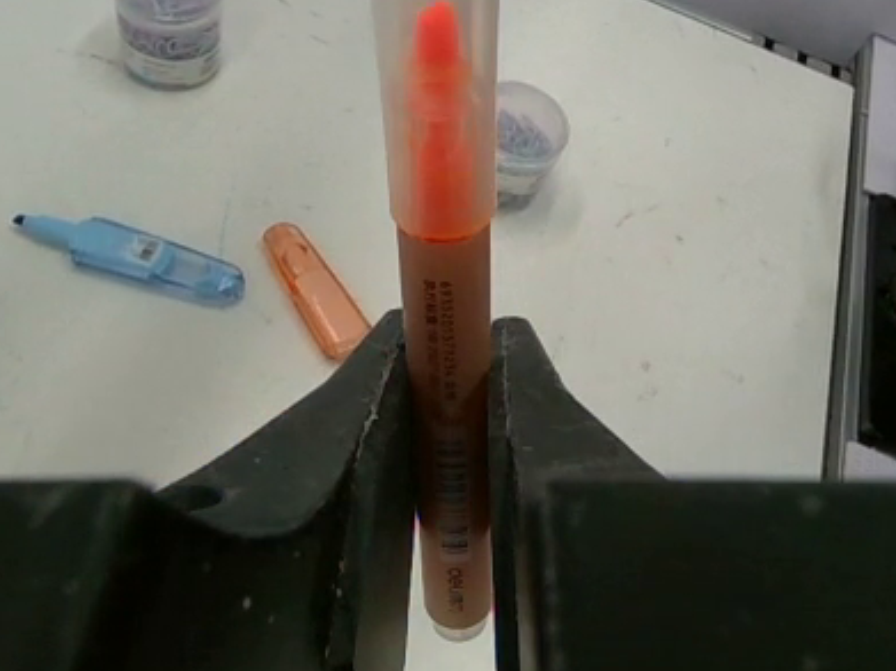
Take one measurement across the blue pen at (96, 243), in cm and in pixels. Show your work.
Real size: about 11.8 cm
Edge pixels: (15, 218), (243, 289)
Apparent size = sqrt((243 - 15)^2 + (289 - 218)^2) = 239 px
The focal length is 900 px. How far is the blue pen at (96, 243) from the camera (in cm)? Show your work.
Depth = focal length * real size / apparent size = 900 * 11.8 / 239 = 44.4 cm
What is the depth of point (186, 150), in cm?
50.6
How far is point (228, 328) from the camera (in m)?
0.445
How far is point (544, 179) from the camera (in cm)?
53.0
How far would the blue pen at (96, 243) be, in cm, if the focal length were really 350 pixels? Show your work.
Depth = focal length * real size / apparent size = 350 * 11.8 / 239 = 17.3 cm
